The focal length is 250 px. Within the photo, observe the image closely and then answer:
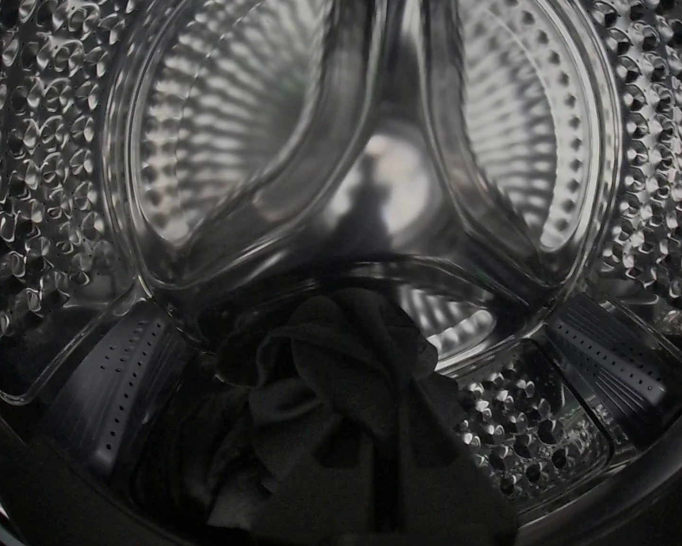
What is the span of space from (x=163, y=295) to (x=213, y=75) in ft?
0.670

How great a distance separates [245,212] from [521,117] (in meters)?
0.234

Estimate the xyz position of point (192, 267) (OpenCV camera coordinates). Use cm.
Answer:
(-13.6, -0.2, 21.4)

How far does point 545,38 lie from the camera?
4.16 inches

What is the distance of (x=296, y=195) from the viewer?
16.1 cm

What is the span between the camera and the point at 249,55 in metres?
0.130

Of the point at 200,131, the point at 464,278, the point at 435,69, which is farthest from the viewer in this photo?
the point at 464,278

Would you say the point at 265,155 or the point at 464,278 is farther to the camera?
the point at 464,278

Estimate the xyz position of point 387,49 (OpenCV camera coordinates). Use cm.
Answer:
(2.4, -13.9, 11.5)

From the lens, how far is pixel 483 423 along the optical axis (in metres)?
0.220

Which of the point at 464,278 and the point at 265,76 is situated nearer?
the point at 265,76

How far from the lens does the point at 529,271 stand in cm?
21.1

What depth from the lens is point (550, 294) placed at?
223mm

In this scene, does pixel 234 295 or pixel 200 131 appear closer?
pixel 200 131

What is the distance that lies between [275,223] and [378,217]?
7.4 cm

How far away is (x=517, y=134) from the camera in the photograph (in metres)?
0.149

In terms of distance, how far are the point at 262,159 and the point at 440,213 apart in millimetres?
131

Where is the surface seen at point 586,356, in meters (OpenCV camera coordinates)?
(0.212, 0.083, 0.151)

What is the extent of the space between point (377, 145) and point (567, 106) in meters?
0.199

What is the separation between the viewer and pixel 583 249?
195 mm

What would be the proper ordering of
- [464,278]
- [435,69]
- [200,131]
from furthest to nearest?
[464,278], [200,131], [435,69]

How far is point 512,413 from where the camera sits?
209 mm

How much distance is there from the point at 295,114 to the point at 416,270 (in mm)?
147
